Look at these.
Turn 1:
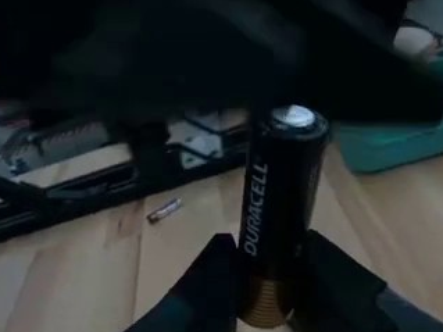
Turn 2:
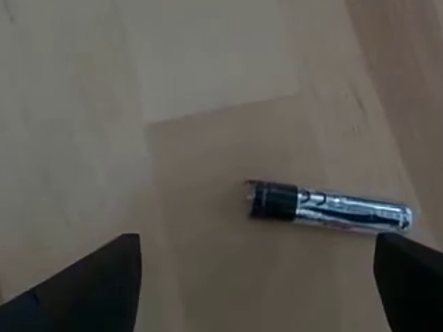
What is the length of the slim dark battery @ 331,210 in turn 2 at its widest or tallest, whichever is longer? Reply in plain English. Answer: Taking its longest dimension, the slim dark battery @ 331,210 in turn 2 measures about 4.6 cm.
